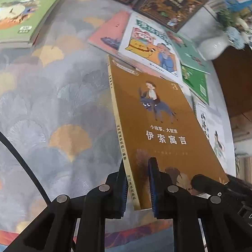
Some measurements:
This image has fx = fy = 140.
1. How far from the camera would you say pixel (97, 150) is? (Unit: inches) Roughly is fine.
7 in
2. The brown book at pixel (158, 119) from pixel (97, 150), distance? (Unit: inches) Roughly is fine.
4 in
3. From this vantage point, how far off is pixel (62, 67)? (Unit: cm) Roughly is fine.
19 cm
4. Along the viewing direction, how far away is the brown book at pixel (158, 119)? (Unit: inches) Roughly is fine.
7 in
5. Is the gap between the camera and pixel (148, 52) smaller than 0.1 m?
no
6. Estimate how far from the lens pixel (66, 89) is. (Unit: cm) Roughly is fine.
18 cm
